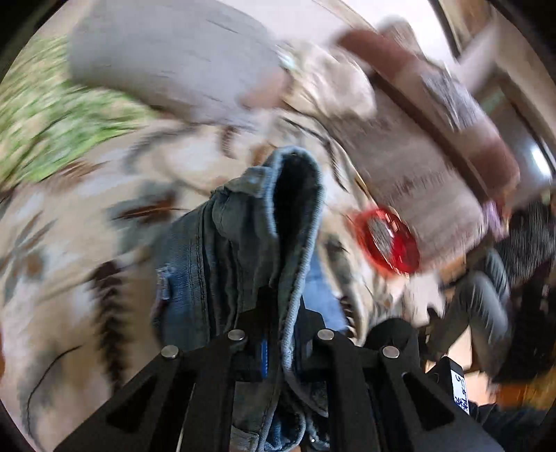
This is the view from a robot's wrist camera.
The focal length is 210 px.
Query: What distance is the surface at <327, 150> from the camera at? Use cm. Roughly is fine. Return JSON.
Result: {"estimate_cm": 63}
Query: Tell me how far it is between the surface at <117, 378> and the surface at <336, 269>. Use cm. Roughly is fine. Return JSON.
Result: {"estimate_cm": 37}
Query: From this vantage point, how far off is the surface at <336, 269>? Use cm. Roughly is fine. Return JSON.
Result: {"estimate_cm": 36}
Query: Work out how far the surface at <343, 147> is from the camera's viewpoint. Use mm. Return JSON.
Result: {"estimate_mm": 670}
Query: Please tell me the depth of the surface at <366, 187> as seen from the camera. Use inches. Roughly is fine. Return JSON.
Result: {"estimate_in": 24}
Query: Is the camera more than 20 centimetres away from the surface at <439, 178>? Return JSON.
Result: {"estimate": true}
